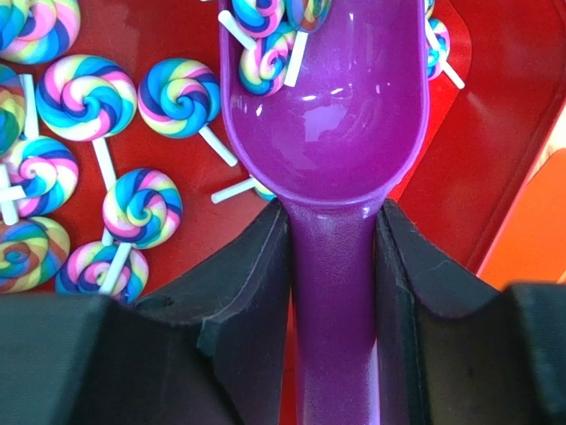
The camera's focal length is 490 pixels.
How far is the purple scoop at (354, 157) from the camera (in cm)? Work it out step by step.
Physical span ≈ 4.1 cm
Edges: (243, 163), (415, 155)
Span in the image = √((415 - 243)² + (163 - 155)²) = 172 px
Depth = focal length × physical span / span in the image = 490 × 4.1 / 172 = 11.7 cm
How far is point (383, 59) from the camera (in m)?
0.124
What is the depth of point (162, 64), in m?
0.157
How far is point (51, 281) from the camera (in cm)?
15.9
